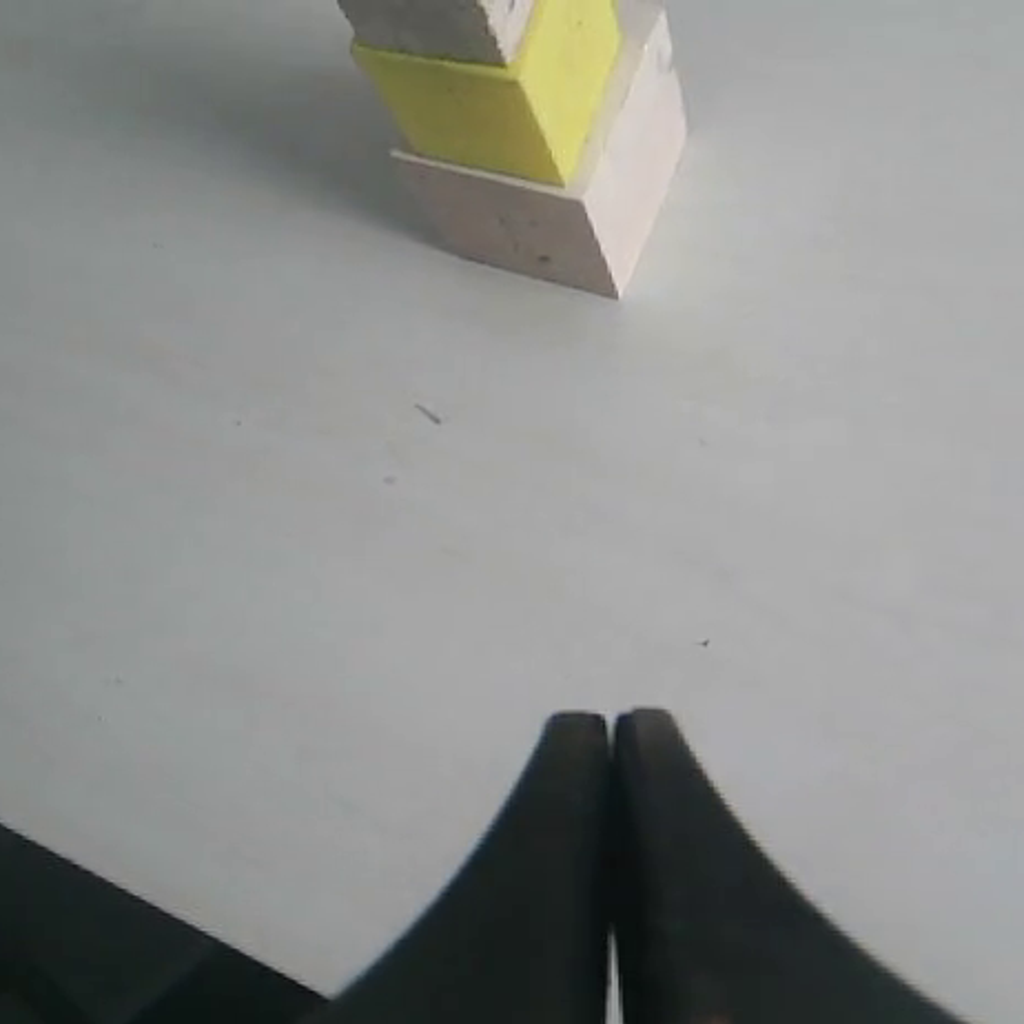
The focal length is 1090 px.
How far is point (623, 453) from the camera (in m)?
0.43
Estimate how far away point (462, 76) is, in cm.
33.7
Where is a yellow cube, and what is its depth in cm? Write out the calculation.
Pixel: (515, 120)
Endpoints: (382, 93), (603, 93)
Size in the image = 603 - 382 = 221 px
True size ≈ 7.4 cm
Distance from the camera = focal length * true size / size in the image = 1090 * 7.4 / 221 = 36.5 cm
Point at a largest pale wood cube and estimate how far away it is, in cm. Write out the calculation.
Pixel: (579, 233)
Endpoints: (461, 254), (683, 112)
Size in the image = sqrt((683 - 461)^2 + (254 - 112)^2) = 264 px
True size ≈ 10.8 cm
Distance from the camera = focal length * true size / size in the image = 1090 * 10.8 / 264 = 44.6 cm
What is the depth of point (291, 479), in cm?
46.1
